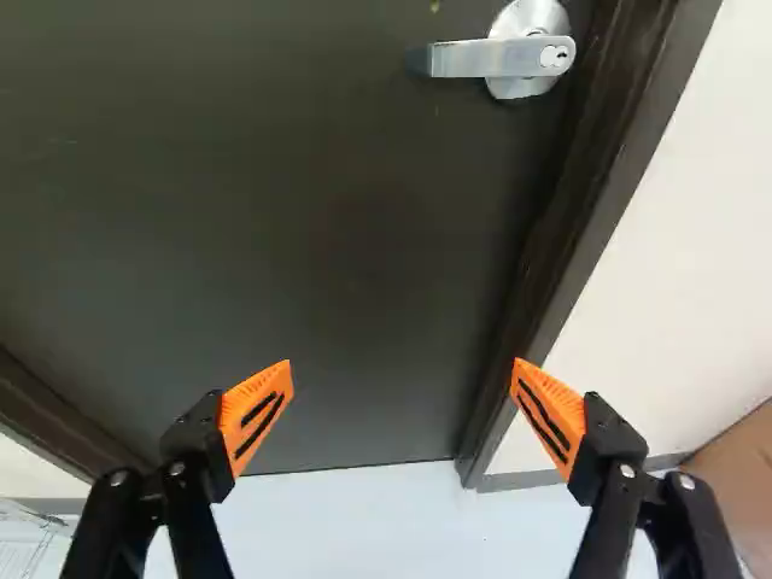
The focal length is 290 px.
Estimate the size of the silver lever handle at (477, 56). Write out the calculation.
Real size ≈ 14.6 cm
Endpoints: (407, 56), (574, 56)
Apparent size = 574 - 407 = 167 px
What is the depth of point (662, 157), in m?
0.277
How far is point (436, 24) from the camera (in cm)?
25.9
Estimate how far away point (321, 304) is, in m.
0.470
